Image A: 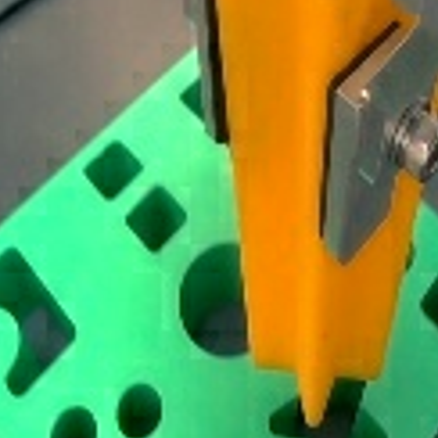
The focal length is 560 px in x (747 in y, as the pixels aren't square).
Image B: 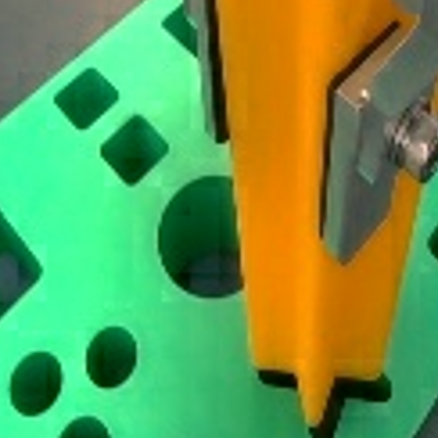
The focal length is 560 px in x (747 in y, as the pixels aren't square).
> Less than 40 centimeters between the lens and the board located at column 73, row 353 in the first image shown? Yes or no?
Yes
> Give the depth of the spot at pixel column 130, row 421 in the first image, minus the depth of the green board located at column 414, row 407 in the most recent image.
7 centimeters
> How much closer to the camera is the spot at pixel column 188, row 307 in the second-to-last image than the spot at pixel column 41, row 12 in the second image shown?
10 centimeters
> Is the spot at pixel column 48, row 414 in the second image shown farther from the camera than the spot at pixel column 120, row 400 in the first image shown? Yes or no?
No
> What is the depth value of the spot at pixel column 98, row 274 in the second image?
26 centimeters
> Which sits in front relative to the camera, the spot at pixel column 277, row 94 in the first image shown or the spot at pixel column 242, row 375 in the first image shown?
The spot at pixel column 277, row 94 in the first image shown
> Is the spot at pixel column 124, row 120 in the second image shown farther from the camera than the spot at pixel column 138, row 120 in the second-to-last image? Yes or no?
No
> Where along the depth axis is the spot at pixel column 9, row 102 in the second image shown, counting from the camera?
38 centimeters
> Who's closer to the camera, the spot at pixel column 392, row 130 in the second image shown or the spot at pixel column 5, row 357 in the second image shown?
The spot at pixel column 392, row 130 in the second image shown
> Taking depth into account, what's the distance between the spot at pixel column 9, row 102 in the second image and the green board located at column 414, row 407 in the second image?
29 centimeters
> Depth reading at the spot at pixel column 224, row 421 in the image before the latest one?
26 centimeters
